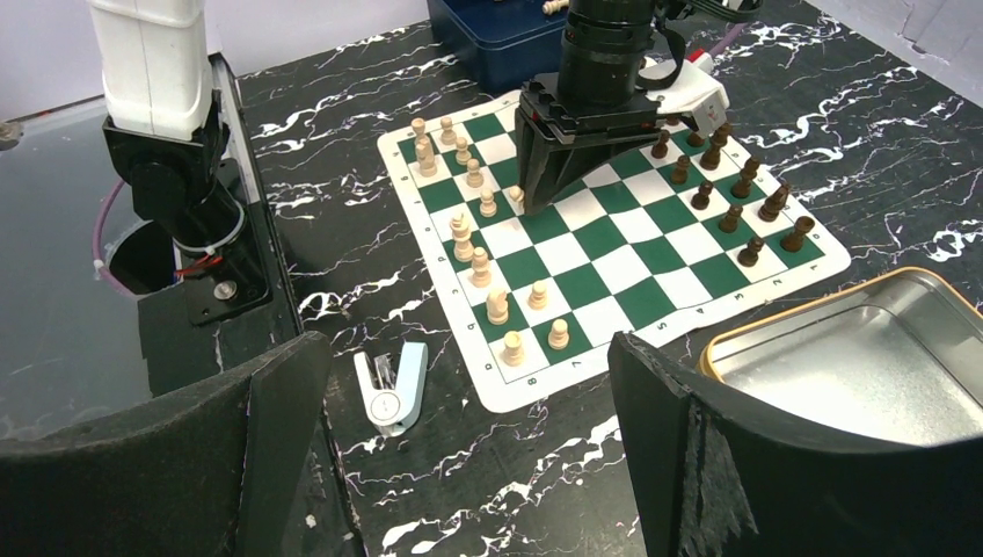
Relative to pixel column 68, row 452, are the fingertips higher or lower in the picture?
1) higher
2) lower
1
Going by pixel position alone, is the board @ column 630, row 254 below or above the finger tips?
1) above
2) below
1
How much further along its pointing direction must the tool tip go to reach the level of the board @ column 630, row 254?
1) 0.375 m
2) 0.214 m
2
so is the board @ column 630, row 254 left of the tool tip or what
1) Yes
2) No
2
